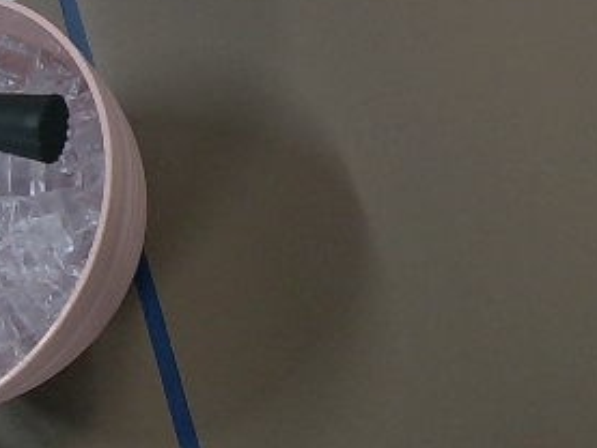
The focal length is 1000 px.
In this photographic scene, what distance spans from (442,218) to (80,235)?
0.166 meters

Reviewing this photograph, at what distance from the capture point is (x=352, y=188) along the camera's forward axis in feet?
1.601

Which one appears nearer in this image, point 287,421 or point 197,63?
point 287,421

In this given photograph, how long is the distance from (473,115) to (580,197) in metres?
0.065

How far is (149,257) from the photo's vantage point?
52.0 cm

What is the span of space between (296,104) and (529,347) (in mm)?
169

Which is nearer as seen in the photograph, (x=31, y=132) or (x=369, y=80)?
(x=31, y=132)

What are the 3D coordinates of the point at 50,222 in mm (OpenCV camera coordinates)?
(-112, -1, 466)

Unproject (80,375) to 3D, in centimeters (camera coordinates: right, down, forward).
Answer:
(-10.9, 7.6, 51.9)

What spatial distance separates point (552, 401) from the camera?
0.435 metres

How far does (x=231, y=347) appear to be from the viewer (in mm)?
494

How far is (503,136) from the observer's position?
0.467m

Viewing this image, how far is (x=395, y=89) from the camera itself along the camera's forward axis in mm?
491

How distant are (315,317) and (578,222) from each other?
13.1cm

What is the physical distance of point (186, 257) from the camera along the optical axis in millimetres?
512

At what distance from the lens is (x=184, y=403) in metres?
0.496

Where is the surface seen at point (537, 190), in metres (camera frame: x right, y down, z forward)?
(0.110, -0.015, 0.456)

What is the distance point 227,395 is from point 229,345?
24 millimetres

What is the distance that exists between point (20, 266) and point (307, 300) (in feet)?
0.434

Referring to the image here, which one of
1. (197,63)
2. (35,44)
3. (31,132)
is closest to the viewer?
(31,132)

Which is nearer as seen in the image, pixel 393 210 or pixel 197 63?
pixel 393 210

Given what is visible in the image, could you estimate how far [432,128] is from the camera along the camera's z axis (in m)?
0.480

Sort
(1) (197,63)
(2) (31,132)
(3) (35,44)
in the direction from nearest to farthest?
1. (2) (31,132)
2. (3) (35,44)
3. (1) (197,63)
